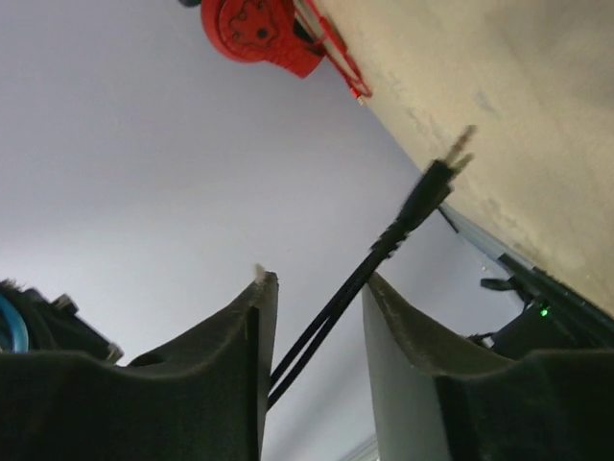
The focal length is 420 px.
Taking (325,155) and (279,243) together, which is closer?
(325,155)

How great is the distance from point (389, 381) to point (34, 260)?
2.216 ft

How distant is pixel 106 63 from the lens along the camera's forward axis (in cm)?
54.0

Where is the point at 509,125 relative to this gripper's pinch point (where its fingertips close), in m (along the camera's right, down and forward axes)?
(0.087, -0.065, 0.036)

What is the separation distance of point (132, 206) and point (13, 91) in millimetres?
200

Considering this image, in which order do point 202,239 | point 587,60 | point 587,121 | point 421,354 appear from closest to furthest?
1. point 421,354
2. point 587,60
3. point 587,121
4. point 202,239

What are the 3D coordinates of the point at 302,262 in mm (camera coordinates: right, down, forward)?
(-6, 49, 636)

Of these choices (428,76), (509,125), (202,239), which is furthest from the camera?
(202,239)

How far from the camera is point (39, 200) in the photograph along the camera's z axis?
0.592 m

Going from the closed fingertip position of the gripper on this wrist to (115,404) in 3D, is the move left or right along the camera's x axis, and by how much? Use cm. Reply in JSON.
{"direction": "left", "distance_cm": 2.4}

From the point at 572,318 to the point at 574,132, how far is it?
0.748ft

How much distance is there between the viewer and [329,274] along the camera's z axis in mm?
644

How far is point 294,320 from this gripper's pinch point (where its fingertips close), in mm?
533

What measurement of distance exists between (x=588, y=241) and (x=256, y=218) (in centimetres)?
46.1

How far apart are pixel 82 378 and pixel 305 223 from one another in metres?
0.581

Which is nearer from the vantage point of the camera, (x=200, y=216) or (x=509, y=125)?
(x=509, y=125)

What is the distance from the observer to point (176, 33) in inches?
20.89

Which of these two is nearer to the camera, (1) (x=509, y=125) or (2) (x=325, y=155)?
(1) (x=509, y=125)

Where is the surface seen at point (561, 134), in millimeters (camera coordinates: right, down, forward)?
(95, -36, 151)

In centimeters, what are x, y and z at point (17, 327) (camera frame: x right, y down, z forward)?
(-15.0, 5.0, 21.9)

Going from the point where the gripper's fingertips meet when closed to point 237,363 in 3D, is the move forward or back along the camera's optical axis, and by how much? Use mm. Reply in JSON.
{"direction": "back", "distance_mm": 70}

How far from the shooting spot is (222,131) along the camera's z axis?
1.870 feet

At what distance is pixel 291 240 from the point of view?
2.047 feet

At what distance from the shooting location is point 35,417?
3.2 centimetres

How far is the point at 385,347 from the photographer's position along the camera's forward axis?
0.305ft

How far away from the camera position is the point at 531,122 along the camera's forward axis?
165 millimetres
